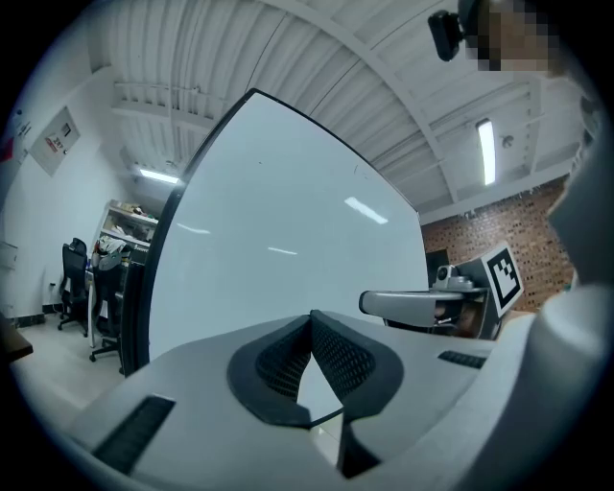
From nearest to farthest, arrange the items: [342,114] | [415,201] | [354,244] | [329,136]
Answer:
[354,244] → [329,136] → [342,114] → [415,201]

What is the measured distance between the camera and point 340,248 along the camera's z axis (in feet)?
1.14

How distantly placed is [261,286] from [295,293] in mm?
65

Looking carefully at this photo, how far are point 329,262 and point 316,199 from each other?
15.2 centimetres

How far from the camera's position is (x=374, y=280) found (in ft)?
1.33

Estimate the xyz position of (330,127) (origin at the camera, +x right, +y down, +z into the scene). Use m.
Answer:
(0.254, -1.306, 1.347)

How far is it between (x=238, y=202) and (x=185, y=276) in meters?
0.15

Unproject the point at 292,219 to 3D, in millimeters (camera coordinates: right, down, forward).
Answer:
(-32, -50, 290)

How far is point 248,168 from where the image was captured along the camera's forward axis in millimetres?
259

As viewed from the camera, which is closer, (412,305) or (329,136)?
(412,305)

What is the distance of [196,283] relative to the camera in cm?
17.4

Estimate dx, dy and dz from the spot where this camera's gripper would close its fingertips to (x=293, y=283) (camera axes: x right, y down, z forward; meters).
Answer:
(-0.035, 0.020, 0.151)

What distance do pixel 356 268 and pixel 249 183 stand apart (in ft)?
1.05

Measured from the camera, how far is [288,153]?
0.33 m

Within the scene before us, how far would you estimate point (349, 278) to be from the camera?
0.35m

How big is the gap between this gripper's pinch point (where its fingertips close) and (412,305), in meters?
0.10

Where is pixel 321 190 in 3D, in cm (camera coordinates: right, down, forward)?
(3.7, -13.8, 35.9)

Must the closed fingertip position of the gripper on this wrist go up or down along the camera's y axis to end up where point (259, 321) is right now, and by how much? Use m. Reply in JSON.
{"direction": "down", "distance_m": 0.074}

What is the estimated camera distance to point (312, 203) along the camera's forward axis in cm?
33.0

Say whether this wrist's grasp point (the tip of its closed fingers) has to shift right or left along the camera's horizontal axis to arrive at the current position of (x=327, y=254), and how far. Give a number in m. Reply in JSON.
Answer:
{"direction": "right", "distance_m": 0.037}

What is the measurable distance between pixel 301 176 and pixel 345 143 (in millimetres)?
347

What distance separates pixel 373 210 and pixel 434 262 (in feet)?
6.32

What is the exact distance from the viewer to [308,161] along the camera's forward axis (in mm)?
359

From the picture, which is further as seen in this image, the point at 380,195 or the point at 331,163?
the point at 380,195

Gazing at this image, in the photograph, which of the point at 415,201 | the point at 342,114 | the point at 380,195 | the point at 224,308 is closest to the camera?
the point at 224,308

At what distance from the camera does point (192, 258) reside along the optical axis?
178 mm

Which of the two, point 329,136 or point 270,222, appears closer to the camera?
point 270,222
